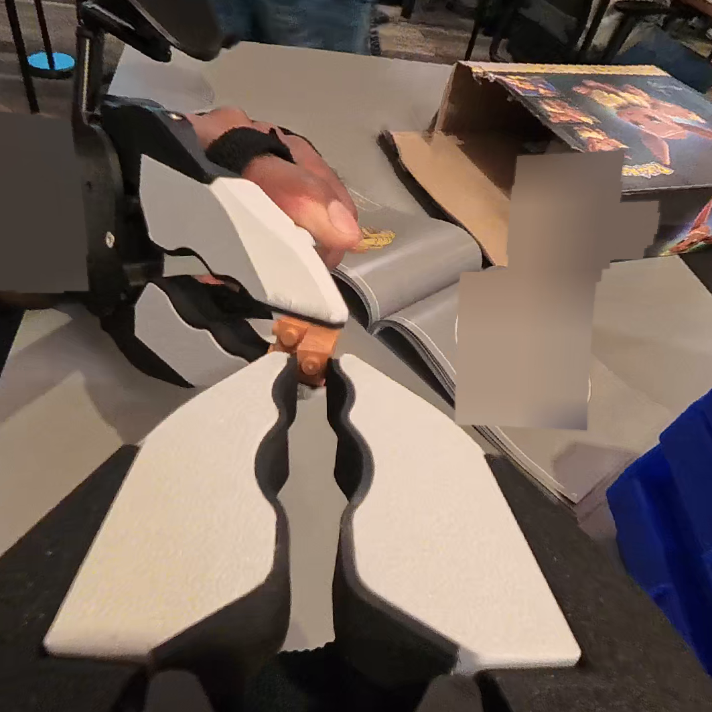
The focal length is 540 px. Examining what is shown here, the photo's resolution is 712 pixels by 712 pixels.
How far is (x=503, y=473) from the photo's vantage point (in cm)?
9.3

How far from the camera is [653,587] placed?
0.252 meters

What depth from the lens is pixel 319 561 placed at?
10.57 inches

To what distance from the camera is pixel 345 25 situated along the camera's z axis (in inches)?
43.89

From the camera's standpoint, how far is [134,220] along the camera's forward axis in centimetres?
19.8

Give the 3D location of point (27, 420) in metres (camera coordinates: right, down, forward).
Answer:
(-0.189, 0.039, 0.291)

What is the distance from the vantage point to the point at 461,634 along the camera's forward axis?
6.5 centimetres

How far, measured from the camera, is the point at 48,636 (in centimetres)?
5.9

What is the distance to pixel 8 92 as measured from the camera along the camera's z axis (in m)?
2.311

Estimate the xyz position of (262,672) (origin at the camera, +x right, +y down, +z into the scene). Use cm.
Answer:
(-4.2, 14.0, 22.3)

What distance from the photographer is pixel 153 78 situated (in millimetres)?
645
